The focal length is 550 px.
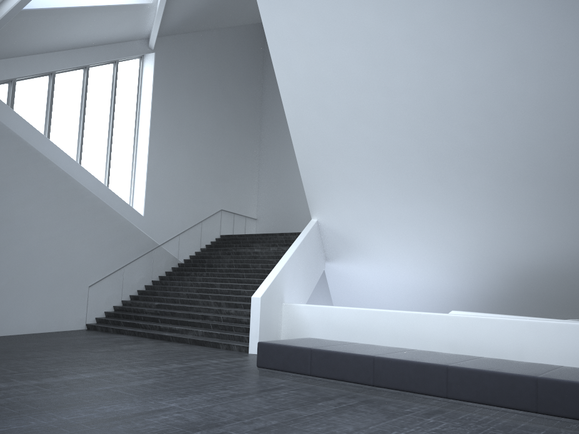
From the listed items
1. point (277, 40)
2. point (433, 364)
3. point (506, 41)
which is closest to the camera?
point (433, 364)

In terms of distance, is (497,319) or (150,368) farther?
(497,319)

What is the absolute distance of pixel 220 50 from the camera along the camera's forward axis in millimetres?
24046

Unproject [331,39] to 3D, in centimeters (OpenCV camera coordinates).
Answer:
(93, -389, 1216)

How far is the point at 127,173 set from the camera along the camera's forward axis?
63.5ft

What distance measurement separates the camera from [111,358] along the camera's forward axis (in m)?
10.9

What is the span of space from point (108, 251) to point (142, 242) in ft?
5.50

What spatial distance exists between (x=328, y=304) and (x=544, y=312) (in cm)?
1070

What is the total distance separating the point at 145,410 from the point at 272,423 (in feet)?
5.16

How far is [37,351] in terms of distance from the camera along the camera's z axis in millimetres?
11378

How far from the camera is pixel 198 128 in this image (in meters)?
22.4

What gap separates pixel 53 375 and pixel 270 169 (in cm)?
1898

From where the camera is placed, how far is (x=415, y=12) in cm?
1042

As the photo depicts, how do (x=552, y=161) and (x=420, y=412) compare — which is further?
(x=552, y=161)

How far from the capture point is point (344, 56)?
40.4ft

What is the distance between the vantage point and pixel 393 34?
36.4ft

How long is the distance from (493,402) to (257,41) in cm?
2350

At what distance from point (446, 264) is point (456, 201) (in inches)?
108

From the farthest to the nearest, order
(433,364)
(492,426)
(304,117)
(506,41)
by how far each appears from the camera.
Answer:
(304,117), (506,41), (433,364), (492,426)

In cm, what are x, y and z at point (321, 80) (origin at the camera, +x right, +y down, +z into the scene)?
(76, -327, 1330)

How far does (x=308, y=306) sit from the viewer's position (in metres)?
13.7

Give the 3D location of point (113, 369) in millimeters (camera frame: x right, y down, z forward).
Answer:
(-2999, 2617, 9497)

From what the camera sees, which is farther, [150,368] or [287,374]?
[150,368]
